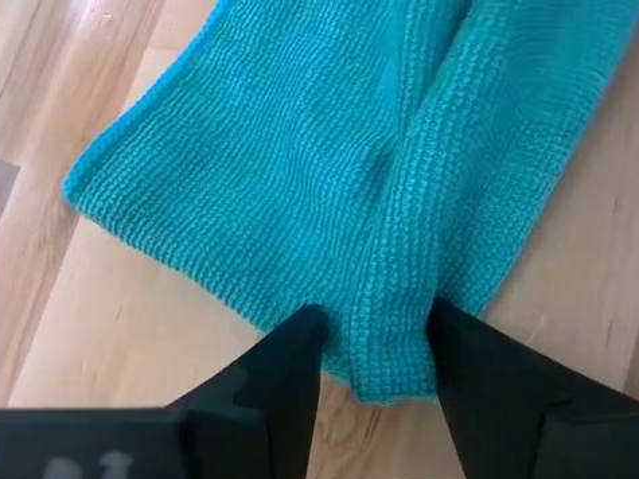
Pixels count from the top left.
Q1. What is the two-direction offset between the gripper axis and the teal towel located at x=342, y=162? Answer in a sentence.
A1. Depth aside, aligning with the teal towel located at x=342, y=162 needs a move of 0.7 centimeters left and 3.7 centimeters up.

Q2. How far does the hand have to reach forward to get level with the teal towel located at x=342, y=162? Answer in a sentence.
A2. Along the gripper's pointing direction, the teal towel located at x=342, y=162 lies ahead of the fingertips by 1.8 centimeters.

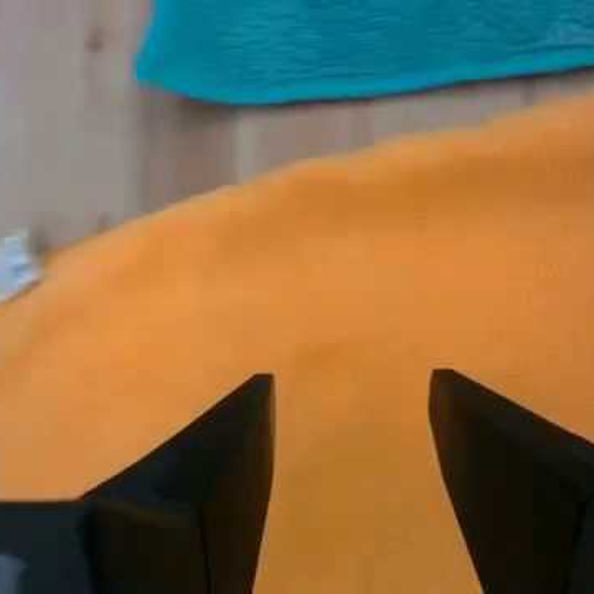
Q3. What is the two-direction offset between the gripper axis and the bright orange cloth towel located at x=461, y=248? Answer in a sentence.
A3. Depth aside, aligning with the bright orange cloth towel located at x=461, y=248 needs a move of 3.5 centimeters right and 1.9 centimeters up.

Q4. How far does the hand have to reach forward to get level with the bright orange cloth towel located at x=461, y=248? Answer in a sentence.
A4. Along the gripper's pointing direction, the bright orange cloth towel located at x=461, y=248 lies ahead of the fingertips by 4.9 centimeters.

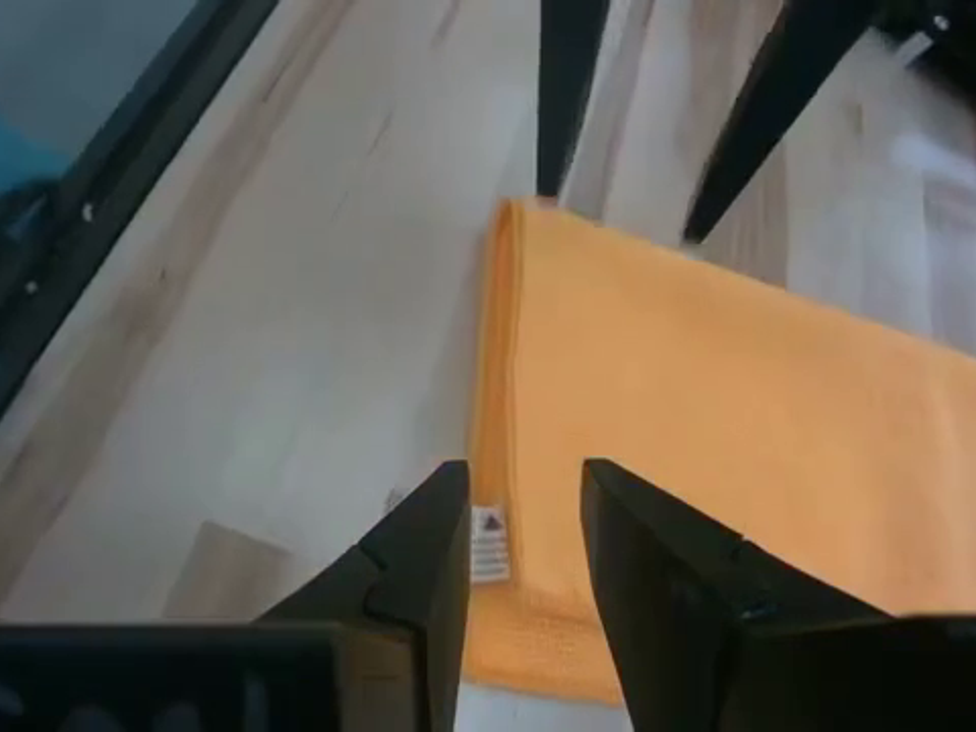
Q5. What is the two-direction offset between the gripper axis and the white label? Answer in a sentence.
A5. Depth aside, aligning with the white label needs a move of 0.4 centimeters left and 5.8 centimeters down.

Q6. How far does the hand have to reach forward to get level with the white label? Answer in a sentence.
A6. Along the gripper's pointing direction, the white label lies ahead of the fingertips by 6.7 centimeters.

